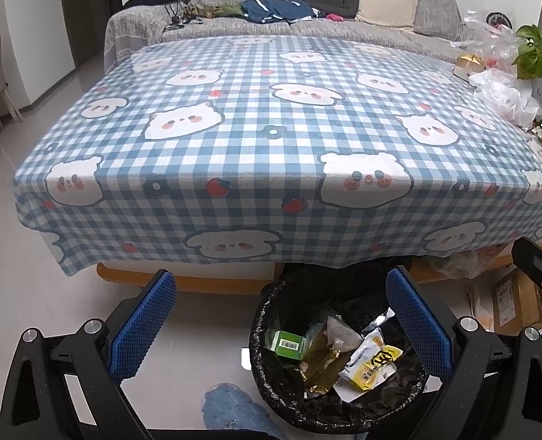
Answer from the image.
| foreground pick, the green box at pixel (x=288, y=344) vs the yellow-and-white wrapper at pixel (x=370, y=366) | the yellow-and-white wrapper |
| depth to the blue checked cloth at pixel (x=283, y=142) | 27 centimetres |
| the point at (x=223, y=251) distance from the blue checked cloth at pixel (x=283, y=142) | 17 centimetres |
| lens-to-black bag at pixel (x=283, y=405) distance | 27 centimetres |
| the point at (x=379, y=293) camera depth | 42 centimetres |
